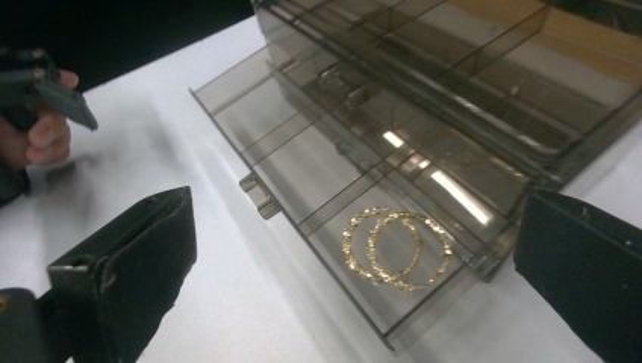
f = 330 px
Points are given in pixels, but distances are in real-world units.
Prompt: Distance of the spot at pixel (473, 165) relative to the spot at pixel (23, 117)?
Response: 308 mm

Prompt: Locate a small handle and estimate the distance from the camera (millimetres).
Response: (258, 195), 203 mm

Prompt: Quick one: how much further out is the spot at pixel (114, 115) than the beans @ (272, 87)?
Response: not in this picture

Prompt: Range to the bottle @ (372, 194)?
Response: not in this picture

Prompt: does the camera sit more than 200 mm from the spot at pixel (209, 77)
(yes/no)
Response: yes

